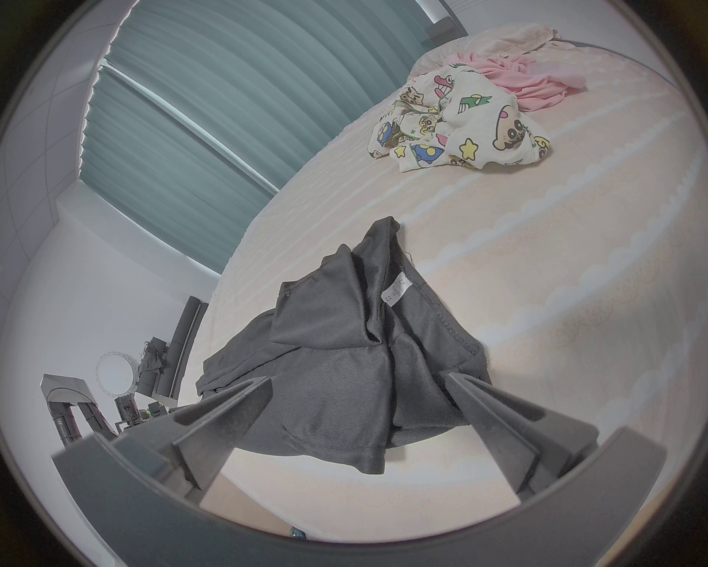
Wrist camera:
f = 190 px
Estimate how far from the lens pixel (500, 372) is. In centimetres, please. ~9.3 centimetres
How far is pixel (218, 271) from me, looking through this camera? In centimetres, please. ~231.2 centimetres
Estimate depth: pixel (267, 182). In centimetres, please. ~148.7 centimetres
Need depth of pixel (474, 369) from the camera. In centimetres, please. ~10.2 centimetres
